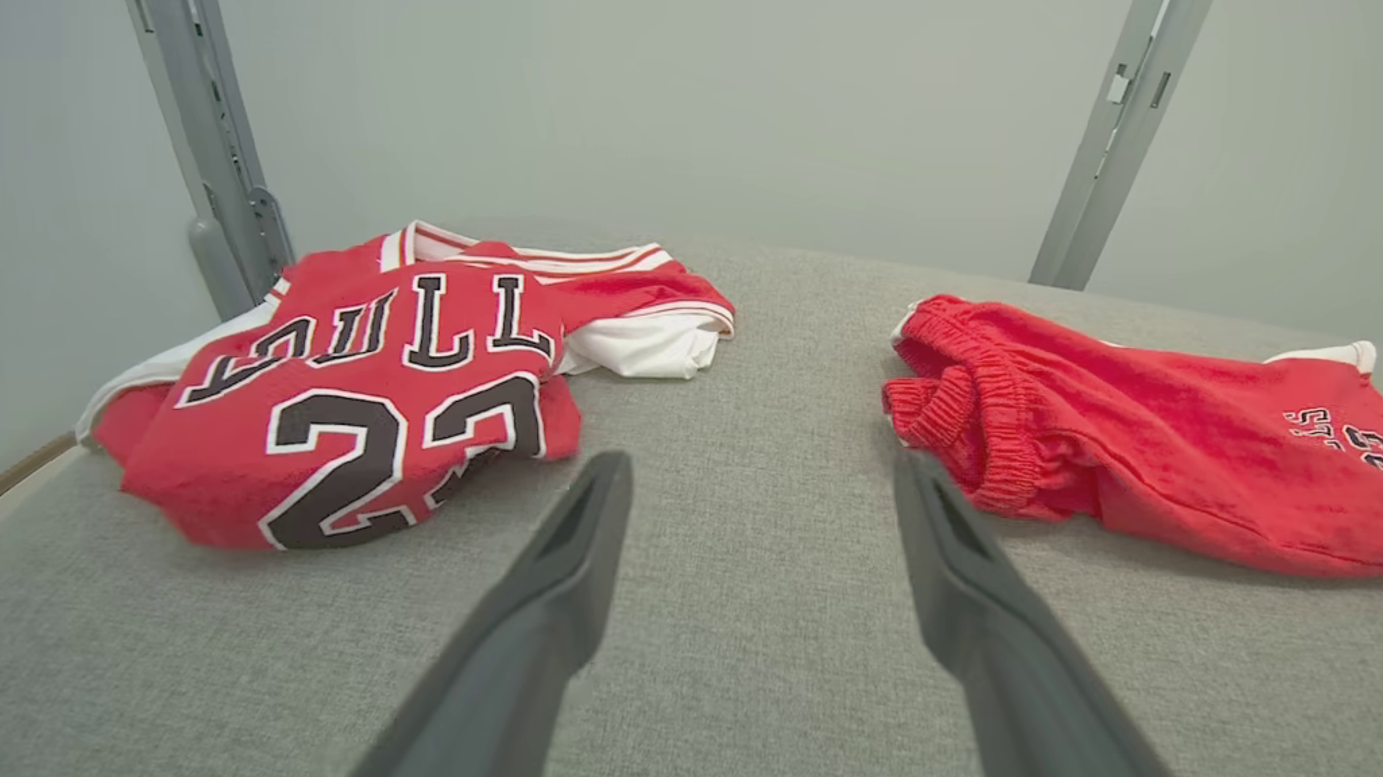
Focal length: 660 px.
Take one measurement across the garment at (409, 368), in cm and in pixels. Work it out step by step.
Physical span ≈ 27.2 cm
Opposite edges: (129, 491), (668, 255)
Apparent span = √((668 - 129)² + (491 - 255)²) = 588 px
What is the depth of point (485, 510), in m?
0.253
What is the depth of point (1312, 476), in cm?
26.7
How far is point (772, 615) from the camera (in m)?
0.232
